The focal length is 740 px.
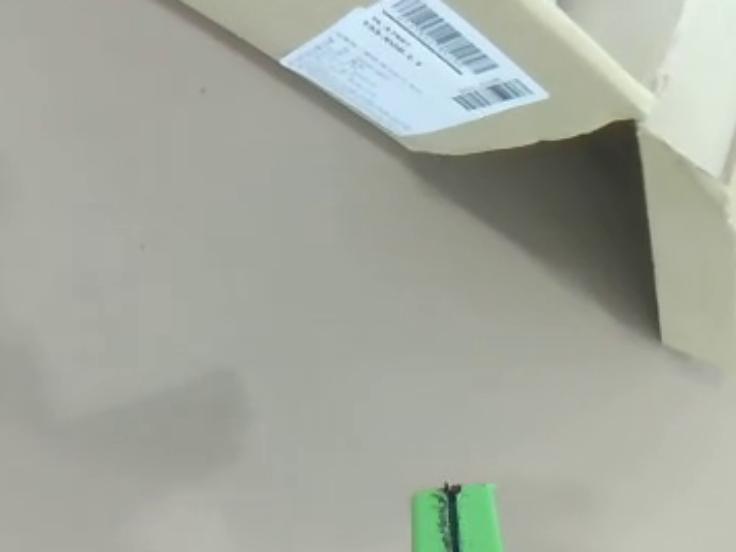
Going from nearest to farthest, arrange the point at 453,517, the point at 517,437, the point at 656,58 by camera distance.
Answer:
the point at 453,517 < the point at 656,58 < the point at 517,437

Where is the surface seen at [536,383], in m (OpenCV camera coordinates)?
(0.075, 0.046, 0.321)

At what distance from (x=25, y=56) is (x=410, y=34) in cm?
12.1

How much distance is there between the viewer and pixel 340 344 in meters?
0.273

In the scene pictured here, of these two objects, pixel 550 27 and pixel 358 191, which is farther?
pixel 358 191

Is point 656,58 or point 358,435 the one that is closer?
point 656,58

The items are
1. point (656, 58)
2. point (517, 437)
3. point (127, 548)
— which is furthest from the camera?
point (517, 437)

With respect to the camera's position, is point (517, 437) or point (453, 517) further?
point (517, 437)

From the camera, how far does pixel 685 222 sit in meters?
0.219

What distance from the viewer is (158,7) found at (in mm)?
234

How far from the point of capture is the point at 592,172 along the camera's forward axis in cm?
33.1

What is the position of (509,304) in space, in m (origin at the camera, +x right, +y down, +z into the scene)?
(0.060, 0.011, 0.311)

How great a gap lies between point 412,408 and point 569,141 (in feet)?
0.454

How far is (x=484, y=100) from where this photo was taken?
8.23 inches

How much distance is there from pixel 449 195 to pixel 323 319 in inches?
2.84

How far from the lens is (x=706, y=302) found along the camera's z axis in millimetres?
272

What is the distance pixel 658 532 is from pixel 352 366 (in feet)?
0.719

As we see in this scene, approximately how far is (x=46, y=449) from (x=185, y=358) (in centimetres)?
5.6

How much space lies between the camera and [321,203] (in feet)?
0.877

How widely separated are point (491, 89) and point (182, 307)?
0.398 ft

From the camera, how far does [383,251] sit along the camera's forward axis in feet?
0.920

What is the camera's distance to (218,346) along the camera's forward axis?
25.1 centimetres

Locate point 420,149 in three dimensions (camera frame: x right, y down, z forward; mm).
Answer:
(19, -46, 270)
